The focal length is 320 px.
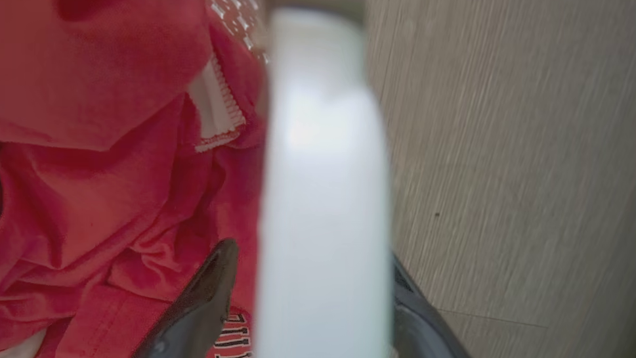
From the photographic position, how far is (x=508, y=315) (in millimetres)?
208

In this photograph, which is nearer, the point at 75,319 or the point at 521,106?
the point at 75,319

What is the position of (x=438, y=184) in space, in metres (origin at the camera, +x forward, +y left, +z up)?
(0.202, -0.073, -0.003)

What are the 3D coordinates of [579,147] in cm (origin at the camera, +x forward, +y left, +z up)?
(19.1, -14.8, 1.8)

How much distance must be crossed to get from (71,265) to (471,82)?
0.23 metres

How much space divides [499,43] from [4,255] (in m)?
0.27

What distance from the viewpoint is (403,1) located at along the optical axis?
0.19m

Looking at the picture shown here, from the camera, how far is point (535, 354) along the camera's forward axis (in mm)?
209

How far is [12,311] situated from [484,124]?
272 mm

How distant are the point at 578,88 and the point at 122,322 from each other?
27.2cm

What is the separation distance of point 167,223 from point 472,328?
0.650 ft

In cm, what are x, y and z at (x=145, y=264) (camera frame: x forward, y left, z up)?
(14.8, 8.3, -4.1)

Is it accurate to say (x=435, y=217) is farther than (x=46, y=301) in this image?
Yes

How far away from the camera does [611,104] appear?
0.19 m

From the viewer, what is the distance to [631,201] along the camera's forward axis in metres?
0.19

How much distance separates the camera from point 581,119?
0.621 ft

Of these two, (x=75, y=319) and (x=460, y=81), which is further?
(x=460, y=81)

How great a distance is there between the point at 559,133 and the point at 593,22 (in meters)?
0.06

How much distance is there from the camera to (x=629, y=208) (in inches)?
7.49

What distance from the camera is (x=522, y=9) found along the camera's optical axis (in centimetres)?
18.6

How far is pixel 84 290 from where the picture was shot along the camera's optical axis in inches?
5.97
